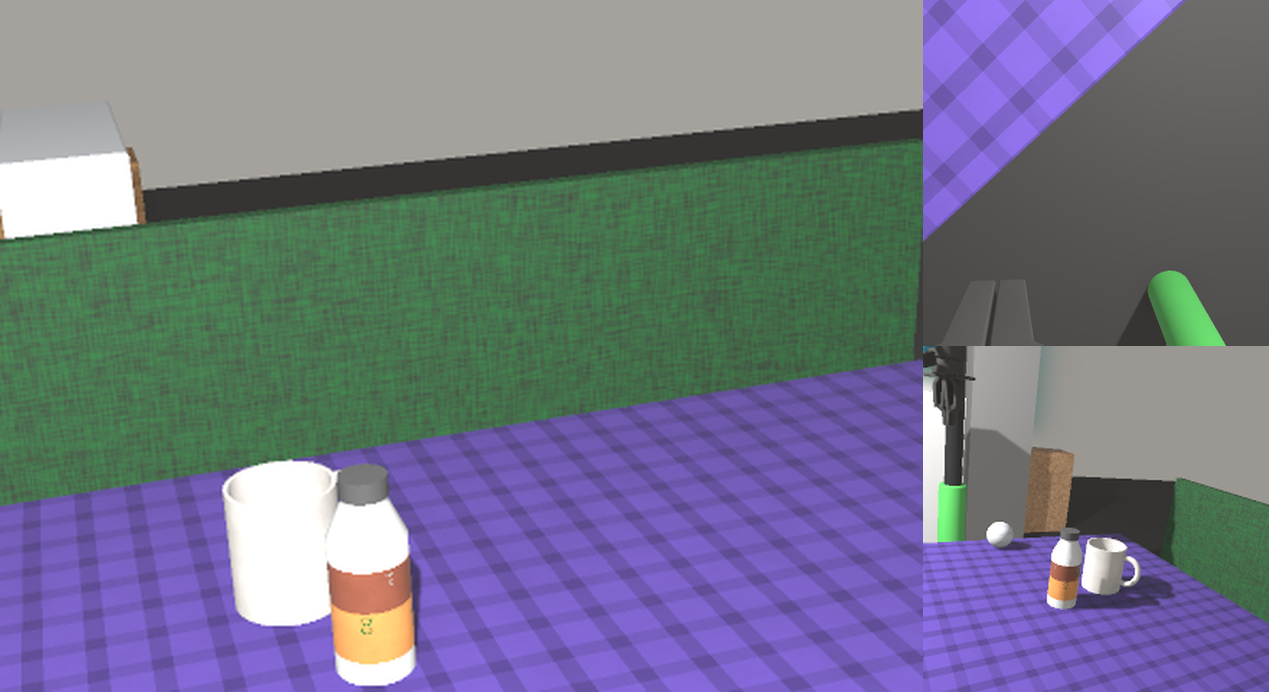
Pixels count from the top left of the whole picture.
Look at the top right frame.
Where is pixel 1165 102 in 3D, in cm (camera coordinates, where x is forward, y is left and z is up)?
(98.6, -12.8, 13.3)

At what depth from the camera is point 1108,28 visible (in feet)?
1.105

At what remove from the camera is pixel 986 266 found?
3.396 ft

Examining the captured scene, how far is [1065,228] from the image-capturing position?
102.9 cm

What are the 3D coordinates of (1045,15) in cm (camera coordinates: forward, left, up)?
(33.2, 3.4, 10.3)

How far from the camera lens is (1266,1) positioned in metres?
0.960

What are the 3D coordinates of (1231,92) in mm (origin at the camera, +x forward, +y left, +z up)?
(992, -252, 151)

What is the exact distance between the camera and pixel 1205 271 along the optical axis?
1072 mm

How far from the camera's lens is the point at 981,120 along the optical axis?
1.126ft

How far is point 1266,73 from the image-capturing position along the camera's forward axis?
98.9 centimetres

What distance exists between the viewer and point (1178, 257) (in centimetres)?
106.2

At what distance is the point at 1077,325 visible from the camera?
1082 millimetres
